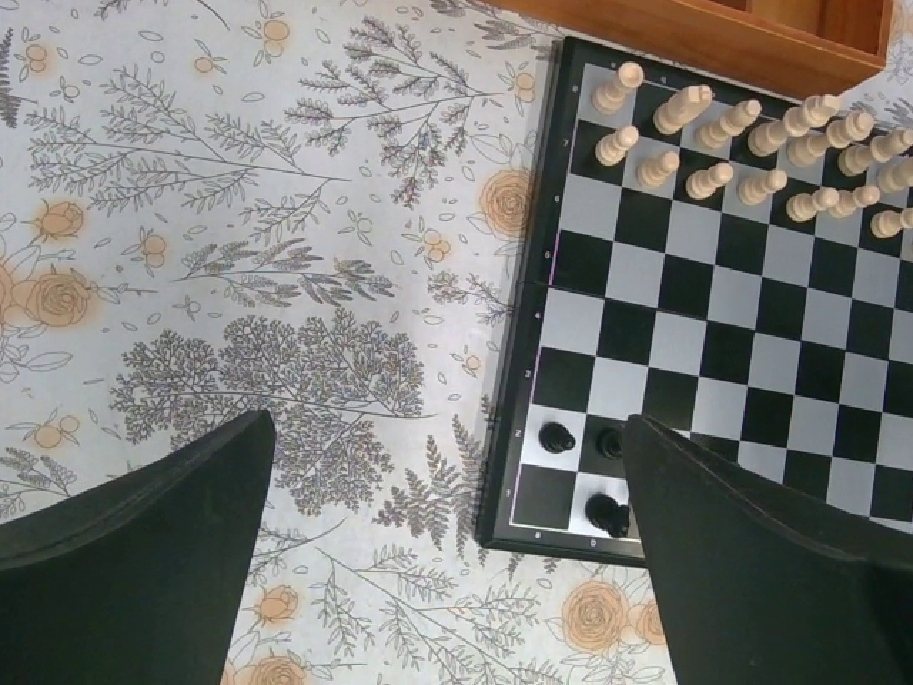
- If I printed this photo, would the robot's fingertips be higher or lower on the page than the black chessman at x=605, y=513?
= higher
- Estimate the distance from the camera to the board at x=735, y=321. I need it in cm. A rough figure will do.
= 35
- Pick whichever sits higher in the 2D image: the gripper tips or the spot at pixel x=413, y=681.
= the gripper tips
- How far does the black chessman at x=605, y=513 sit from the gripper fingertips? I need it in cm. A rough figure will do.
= 20
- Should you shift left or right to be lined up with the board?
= right
